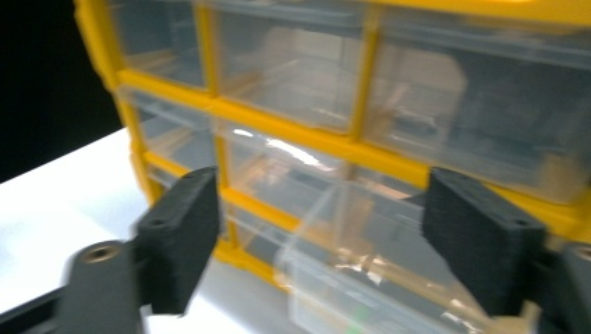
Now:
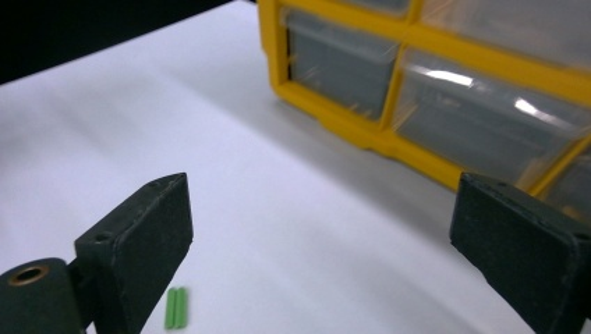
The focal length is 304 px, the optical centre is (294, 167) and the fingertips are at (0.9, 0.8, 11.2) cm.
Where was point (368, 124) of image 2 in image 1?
[224, 245]
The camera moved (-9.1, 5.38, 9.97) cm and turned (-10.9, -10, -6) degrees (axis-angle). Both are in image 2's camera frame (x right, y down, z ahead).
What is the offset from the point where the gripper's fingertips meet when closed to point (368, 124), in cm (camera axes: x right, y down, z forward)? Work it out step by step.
Same point in image 1: (224, 245)
Lens distortion: small
Corrected for the turn = (224, 245) rotated by (10.9, 10, 6) degrees = (275, 180)
Disparity in x = 275 - 368 = -93 px
Pixels from centre = 275 - 294 = -19 px
Depth = (focal length * move right - pixels from centre * move ahead) / disparity = (304 * (-9.1) - (-19) * 9.97) / (-93) = (-2766.4 - (-189.43)) / (-93) = -2576.97 / (-93) = 27.7 cm
Right of the camera = (x - centre x) * depth / focal length = (368 - 294) * 27.7 / 304 = 6.7 cm
Down from the camera = (y - centre y) * depth / focal length = (124 - 167) * 27.7 / 304 = -3.9 cm
Offset = (right, down, depth) - fingertips = (6.7, -3.9, 27.7) - (0.9, 0.8, 11.2) = (5.8, -4.7, 16.5) cm
Is that point where the fingertips would close? no
